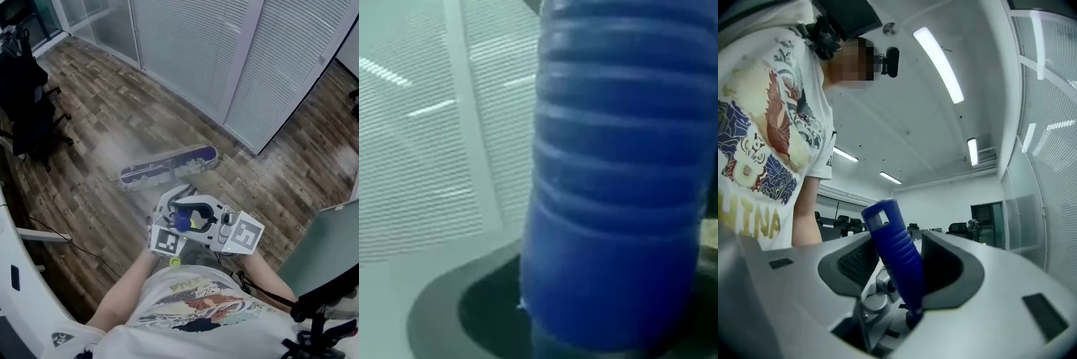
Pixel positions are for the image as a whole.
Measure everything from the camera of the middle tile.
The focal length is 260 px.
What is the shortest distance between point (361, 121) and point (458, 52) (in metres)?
0.621

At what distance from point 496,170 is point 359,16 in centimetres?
114.1

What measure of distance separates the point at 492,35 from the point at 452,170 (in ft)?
2.045

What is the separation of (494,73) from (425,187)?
599 millimetres

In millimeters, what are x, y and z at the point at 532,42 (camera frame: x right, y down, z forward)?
(-34, -582, 1010)

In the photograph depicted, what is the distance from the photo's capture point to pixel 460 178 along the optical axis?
3.742 feet

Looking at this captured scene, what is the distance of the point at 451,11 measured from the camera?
1021 millimetres

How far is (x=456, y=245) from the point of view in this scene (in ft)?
3.907

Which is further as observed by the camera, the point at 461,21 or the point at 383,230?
the point at 383,230

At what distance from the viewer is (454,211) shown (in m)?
1.167

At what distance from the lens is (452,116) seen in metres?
1.102

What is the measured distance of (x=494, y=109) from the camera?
1076 mm

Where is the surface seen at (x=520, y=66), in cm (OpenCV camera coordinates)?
(-8.4, -47.4, 103.3)

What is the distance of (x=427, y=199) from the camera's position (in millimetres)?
1179

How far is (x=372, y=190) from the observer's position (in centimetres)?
122.4
